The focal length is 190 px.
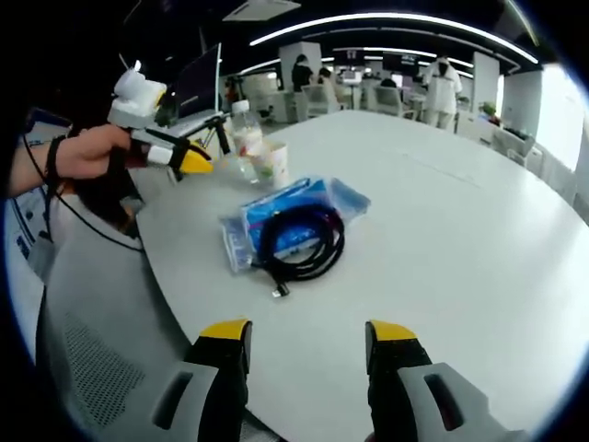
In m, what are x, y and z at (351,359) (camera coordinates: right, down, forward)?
(0.045, 0.123, 0.150)

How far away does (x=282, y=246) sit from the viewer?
0.825 feet

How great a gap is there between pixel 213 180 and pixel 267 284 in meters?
0.35

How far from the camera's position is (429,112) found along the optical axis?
6.044 feet

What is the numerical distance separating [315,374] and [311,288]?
97mm

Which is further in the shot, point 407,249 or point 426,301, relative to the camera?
point 407,249

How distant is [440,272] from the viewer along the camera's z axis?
0.659 ft

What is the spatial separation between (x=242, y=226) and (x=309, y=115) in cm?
297.1

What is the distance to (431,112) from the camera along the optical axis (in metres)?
1.82

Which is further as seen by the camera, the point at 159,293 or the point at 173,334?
the point at 159,293

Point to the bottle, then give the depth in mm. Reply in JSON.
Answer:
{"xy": [244, 138], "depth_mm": 334}

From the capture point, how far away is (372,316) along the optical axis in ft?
0.59

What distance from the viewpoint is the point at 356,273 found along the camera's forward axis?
220 millimetres

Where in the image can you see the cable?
(299,241)

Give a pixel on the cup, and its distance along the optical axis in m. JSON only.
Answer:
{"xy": [273, 163], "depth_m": 0.331}

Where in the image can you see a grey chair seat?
[101,368]

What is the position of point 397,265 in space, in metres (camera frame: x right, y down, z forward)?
(0.116, 0.046, 0.220)

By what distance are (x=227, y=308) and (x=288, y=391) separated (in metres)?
0.12

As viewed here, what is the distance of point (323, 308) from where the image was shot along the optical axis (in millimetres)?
194

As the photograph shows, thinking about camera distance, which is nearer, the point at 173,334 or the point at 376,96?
the point at 173,334

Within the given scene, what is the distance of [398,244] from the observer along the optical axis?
0.24m
